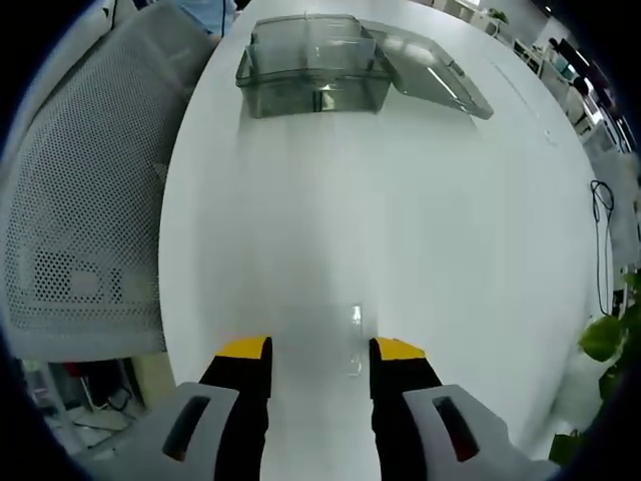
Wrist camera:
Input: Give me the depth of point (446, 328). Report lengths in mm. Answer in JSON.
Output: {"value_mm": 119}
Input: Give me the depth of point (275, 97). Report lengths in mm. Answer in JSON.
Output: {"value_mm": 125}
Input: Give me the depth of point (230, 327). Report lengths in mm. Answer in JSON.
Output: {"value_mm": 118}
